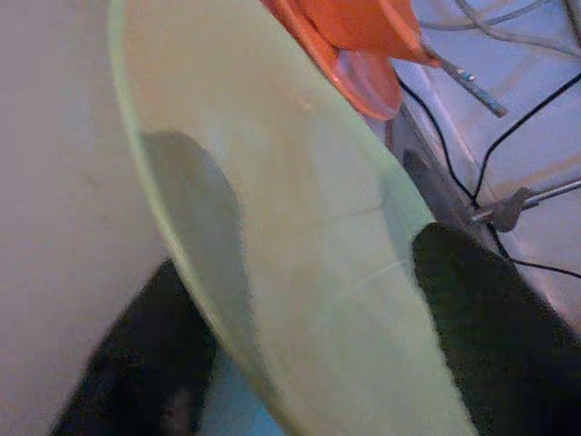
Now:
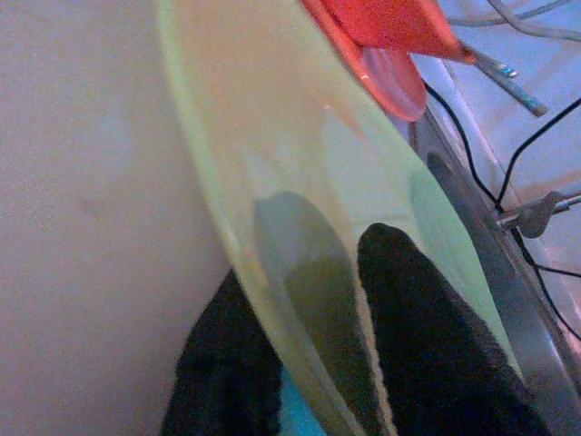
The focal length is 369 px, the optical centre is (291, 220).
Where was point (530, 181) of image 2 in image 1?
[505, 177]
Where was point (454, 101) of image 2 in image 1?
[431, 100]
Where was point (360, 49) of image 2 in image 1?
[337, 52]
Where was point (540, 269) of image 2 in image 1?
[515, 263]
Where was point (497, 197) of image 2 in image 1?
[472, 193]
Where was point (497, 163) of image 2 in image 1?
[472, 159]
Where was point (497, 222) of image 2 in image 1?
[473, 218]
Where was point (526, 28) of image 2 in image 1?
[494, 33]
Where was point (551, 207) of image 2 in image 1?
[521, 203]
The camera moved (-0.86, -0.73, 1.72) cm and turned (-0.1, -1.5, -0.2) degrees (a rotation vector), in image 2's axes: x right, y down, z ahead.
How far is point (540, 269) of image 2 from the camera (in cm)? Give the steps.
Same point in image 1: (515, 263)
Lens distortion: small
Without the rotation = (515, 263) rotated by (0.1, 1.5, 0.2) degrees = (528, 264)
Parallax in x = 528 - 540 = -12 px
Pixels from centre = 528 - 291 = 237 px
Depth = (focal length * move right - pixels from centre * move ahead) / parallax = (369 * (-0.86) - 237 * 1.72) / (-12) = (-317.34 - 407.64) / (-12) = -724.98 / (-12) = 60.4 cm
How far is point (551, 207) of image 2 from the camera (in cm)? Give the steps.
Same point in image 1: (521, 203)
Lens distortion: small
Without the rotation = (521, 203) rotated by (0.1, 1.5, 0.2) degrees = (535, 203)
Parallax in x = 535 - 551 = -16 px
Pixels from centre = 535 - 291 = 244 px
Depth = (focal length * move right - pixels from centre * move ahead) / parallax = (369 * (-0.86) - 244 * 1.72) / (-16) = (-317.34 - 419.68) / (-16) = -737.02 / (-16) = 46.1 cm
